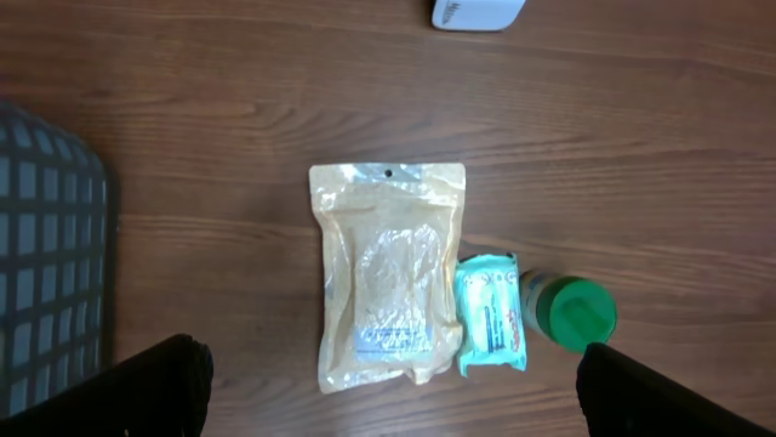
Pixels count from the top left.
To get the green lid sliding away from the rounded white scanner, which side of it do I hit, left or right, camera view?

left

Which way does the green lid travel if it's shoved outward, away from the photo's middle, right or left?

right

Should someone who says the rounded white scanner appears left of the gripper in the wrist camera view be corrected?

yes

